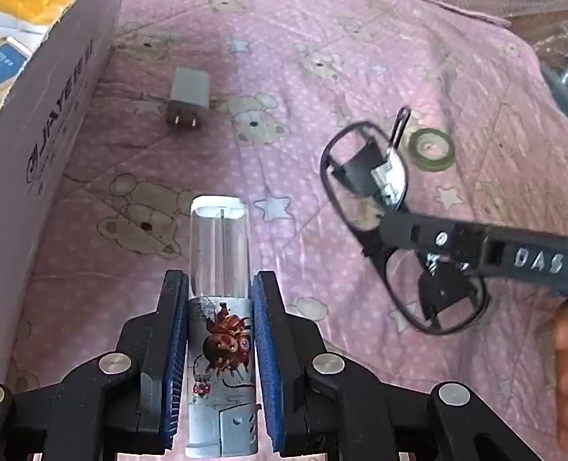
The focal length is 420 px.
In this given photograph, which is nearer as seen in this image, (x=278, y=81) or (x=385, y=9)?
(x=278, y=81)

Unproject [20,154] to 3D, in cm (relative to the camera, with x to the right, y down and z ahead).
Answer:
(-10.1, -2.7, 13.6)

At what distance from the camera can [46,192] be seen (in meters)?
0.20

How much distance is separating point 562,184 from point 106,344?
1.988ft

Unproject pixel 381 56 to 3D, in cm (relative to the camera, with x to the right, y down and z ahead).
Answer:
(12.8, -21.2, 48.2)

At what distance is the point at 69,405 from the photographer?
6.5cm

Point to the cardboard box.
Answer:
(60, 107)

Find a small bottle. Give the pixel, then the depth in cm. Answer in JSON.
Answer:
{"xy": [220, 323], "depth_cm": 11.2}

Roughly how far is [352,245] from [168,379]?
0.24m

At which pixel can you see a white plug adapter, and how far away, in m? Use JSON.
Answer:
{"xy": [186, 100], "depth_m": 0.288}

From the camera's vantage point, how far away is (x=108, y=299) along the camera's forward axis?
0.21 meters

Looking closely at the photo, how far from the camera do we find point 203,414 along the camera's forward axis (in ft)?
0.34

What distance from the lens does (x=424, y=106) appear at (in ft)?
1.42

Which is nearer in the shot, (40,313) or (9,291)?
(9,291)

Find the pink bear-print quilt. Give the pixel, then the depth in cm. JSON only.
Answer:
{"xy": [290, 53], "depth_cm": 40.2}

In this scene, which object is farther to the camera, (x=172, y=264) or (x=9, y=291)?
(x=172, y=264)

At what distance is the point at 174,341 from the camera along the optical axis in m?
0.09

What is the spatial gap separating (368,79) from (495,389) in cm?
33.8

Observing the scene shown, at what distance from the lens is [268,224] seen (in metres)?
0.28

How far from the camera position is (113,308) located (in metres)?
0.21
